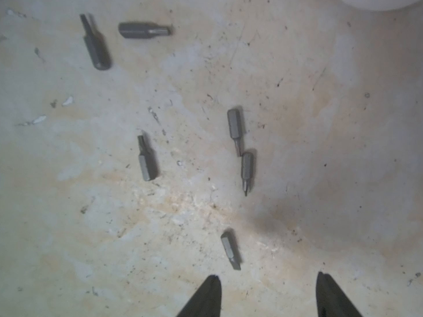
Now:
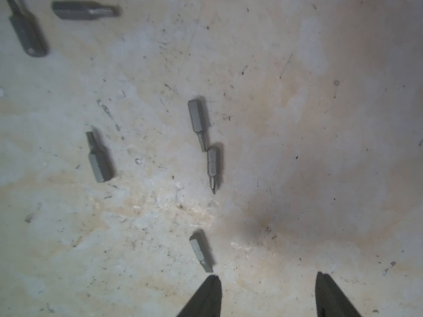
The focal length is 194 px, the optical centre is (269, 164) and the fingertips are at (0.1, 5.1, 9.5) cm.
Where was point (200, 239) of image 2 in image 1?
[230, 238]
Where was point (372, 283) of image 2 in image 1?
[395, 293]
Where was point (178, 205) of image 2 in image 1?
[212, 205]
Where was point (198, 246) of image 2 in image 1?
[229, 244]
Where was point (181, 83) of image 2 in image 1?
[222, 93]
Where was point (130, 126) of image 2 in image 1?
[175, 131]
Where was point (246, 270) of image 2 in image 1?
[271, 270]
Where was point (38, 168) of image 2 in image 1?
[95, 166]
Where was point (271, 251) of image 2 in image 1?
[296, 254]
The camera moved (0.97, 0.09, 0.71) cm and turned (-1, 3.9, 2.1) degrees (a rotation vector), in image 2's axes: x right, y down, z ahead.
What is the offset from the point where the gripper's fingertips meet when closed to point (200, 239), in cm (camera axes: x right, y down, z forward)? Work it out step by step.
Same point in image 1: (230, 238)
Lens distortion: small
With the camera's turn undone = (230, 238) rotated by (1, -3.9, -2.1) degrees = (219, 237)
Disparity in x = 219 − 200 = 19 px
Pixels from centre = 219 − 269 = -50 px
Depth = (focal length × move right − pixels from centre × move ahead) / disparity = (194 × 0.97 − (-50) × 0.71) / 19 = (188.18 − (-35.5)) / 19 = 223.68 / 19 = 11.8 cm
Right of the camera ≈ -4.2 cm
Down from the camera ≈ 4.3 cm
Offset = (right, down, depth) − fingertips = (-4.2, 4.3, 11.8) − (0.1, 5.1, 9.5) = (-4.3, -0.8, 2.3) cm
Between the fingers? no
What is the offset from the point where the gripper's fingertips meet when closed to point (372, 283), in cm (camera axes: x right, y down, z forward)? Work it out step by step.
Same point in image 1: (395, 293)
Lens distortion: small
With the camera's turn undone = (395, 293) rotated by (1, -3.9, -2.1) degrees = (380, 279)
Disparity in x = 380 − 372 = 8 px, too small to triangulate
Depth by eye ≈ 13.1 cm
Right of the camera ≈ 6.9 cm
Down from the camera ≈ 7.5 cm
Offset = (right, down, depth) − fingertips = (6.9, 7.5, 13.1) − (0.1, 5.1, 9.5) = (6.8, 2.4, 3.6) cm
Between the fingers? no
